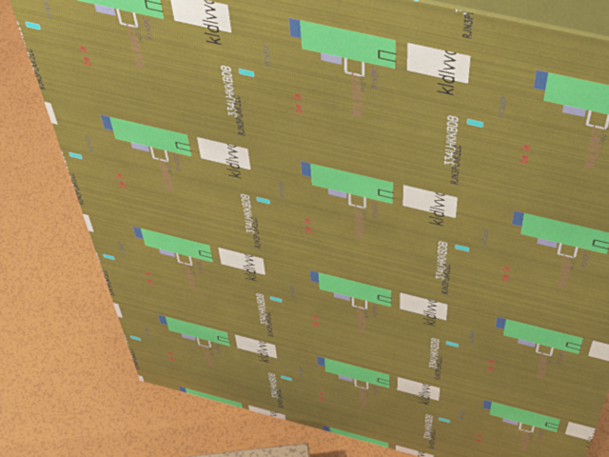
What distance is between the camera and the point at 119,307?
0.562 metres

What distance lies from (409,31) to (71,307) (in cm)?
33.1

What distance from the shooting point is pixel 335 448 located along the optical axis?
60.1cm

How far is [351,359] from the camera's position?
0.535 m

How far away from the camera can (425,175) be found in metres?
0.412

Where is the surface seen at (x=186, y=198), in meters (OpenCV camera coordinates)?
(-0.041, -0.010, 0.469)

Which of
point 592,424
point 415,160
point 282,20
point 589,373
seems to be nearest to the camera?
point 282,20

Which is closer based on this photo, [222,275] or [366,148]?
[366,148]

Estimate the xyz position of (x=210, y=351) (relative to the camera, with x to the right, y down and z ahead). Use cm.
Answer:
(-4.0, 5.2, 57.1)

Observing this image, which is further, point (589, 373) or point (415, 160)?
point (589, 373)

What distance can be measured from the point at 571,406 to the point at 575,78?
0.192 metres

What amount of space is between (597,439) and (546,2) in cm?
30.3

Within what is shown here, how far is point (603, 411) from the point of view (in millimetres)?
605

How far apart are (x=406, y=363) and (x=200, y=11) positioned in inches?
7.71

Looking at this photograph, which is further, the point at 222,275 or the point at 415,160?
the point at 222,275

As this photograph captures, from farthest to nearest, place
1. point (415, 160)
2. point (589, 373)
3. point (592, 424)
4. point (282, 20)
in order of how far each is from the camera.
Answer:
1. point (592, 424)
2. point (589, 373)
3. point (415, 160)
4. point (282, 20)

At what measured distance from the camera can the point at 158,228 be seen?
49.3 centimetres

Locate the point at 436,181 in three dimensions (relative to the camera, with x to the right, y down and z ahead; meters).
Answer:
(0.040, -0.014, 0.413)

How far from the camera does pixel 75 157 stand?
0.468m

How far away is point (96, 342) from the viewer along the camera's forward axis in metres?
0.635

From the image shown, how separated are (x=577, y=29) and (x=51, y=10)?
15.6 cm

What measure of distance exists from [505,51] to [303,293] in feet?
0.566

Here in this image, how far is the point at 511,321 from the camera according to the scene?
1.545ft
